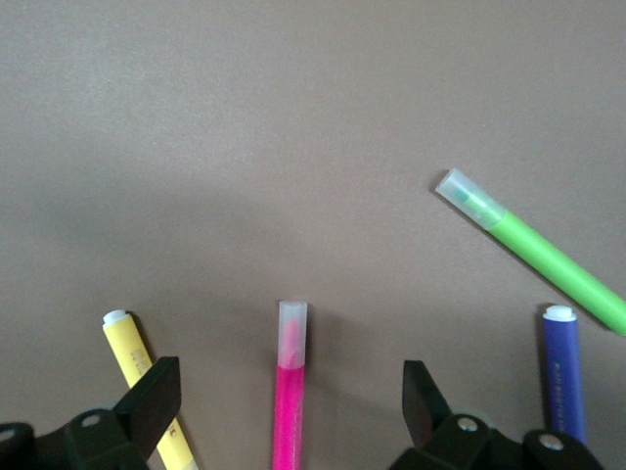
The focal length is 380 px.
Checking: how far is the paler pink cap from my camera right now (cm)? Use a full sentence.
The distance from the camera to the paler pink cap comes out to 20.7 cm.
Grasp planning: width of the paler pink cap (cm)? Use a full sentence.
Edge to edge, the paler pink cap spans 1.4 cm.
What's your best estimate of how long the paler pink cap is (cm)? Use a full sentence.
Lengthwise, the paler pink cap comes in at around 3.7 cm.
